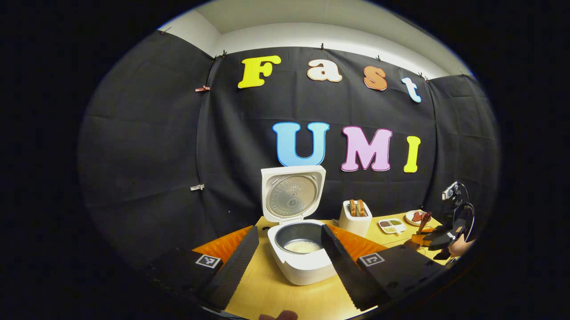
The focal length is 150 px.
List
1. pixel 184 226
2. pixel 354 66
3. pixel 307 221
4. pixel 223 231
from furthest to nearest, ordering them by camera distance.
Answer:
pixel 223 231 → pixel 354 66 → pixel 184 226 → pixel 307 221

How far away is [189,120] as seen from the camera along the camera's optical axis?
0.706 meters

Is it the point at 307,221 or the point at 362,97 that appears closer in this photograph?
the point at 307,221

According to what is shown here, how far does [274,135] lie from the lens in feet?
2.641

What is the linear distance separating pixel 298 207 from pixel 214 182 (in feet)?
1.982

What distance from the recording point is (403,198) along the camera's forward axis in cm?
76.2

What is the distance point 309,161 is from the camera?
2.660 ft

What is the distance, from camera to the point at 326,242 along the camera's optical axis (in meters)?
0.119

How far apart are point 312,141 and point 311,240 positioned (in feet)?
1.925

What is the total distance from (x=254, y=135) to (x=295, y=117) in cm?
26.9

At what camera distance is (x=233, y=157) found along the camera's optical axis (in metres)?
0.830

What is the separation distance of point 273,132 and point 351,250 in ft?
2.566

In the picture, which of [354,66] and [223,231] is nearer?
[354,66]

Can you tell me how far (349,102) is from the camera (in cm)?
74.6

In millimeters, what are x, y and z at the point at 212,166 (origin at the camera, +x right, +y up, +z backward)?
(-480, -26, -836)

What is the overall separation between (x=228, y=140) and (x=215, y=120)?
0.608 feet

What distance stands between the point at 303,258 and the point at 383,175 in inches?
30.92

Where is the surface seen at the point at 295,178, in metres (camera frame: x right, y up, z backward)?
(0.032, -0.061, -0.479)

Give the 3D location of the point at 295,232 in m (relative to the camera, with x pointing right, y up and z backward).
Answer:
(0.035, -0.322, -0.520)

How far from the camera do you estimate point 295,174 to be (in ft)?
1.535

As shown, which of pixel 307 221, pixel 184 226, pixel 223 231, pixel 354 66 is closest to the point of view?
pixel 307 221

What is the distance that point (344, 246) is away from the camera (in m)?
0.092

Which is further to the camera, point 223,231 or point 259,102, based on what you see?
point 223,231
